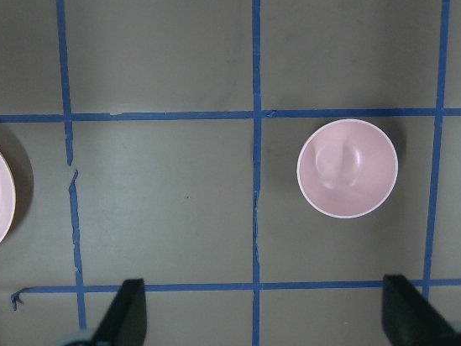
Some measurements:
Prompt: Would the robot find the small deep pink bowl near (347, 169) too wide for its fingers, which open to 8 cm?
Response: Yes

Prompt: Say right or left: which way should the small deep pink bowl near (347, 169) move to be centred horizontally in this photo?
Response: Left

